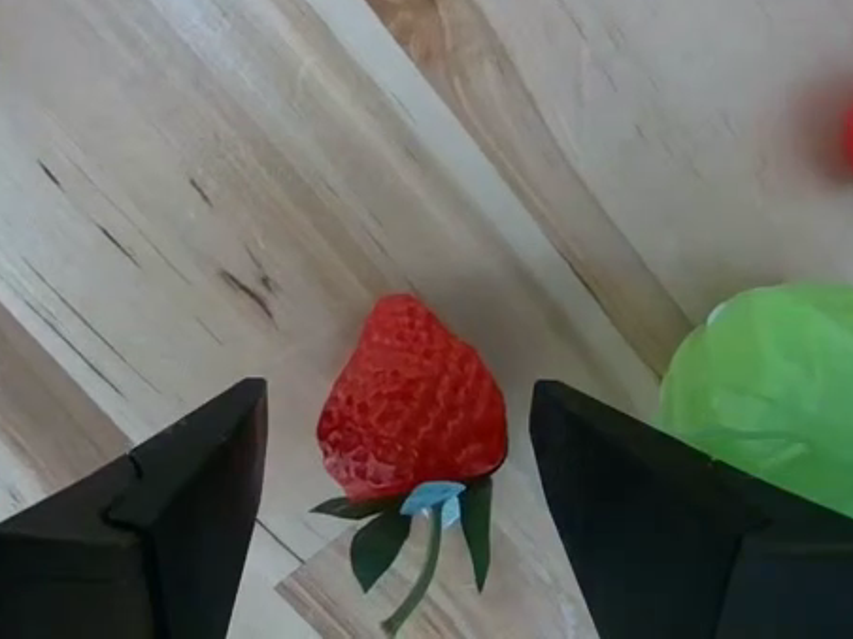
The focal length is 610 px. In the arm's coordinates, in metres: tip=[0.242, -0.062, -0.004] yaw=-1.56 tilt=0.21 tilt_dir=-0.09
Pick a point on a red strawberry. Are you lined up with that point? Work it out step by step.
Red strawberry: at (412, 408)
Where the gripper would land: (414, 412)
Error right in the image ≈ -0.002 m
Error up in the image ≈ 0.005 m
Image right, in the arm's axes = (cos(yaw), sin(yaw)) = (cos(-1.56), sin(-1.56)) = (0.011, -1.000)
Image up, in the arm's axes = (-sin(yaw), cos(yaw)) = (1.000, 0.011)
Move = error right × image right + error up × image up = -0.002 × (0.011, -1.000) + 0.005 × (1.000, 0.011) = (0.005, 0.002) m
New position = tip + move = (0.242, -0.062) + (0.005, 0.002) = (0.247, -0.060) m
Length of the move = √(0.005² + 0.002²) = 0.005 m
Lined up (within 0.02 m)? 0.005 < 0.02, so yes
